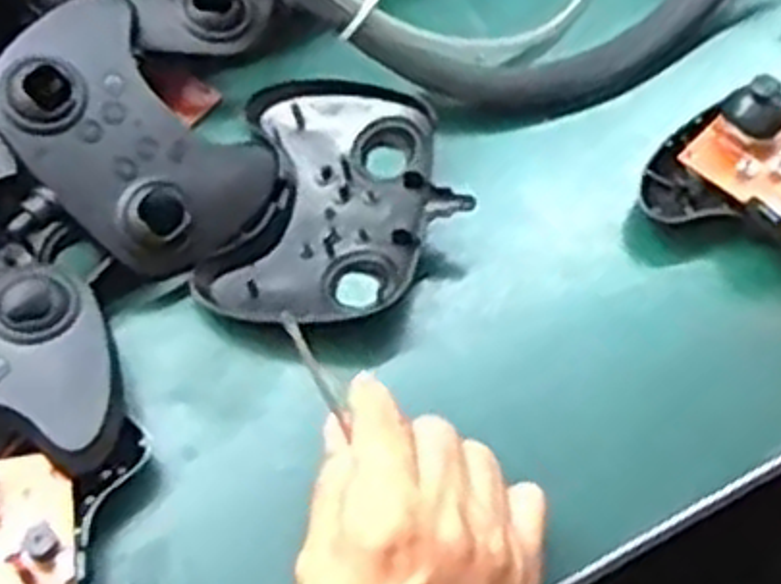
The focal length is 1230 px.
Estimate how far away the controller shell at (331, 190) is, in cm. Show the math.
Edge pixels: (198, 299), (427, 105)
True span ≈ 12.7 cm
Span in pixels = √((427 − 198)² + (299 − 105)²) = 300 px
Depth = focal length × true span / span in pixels = 1230 × 12.7 / 300 = 52.1 cm
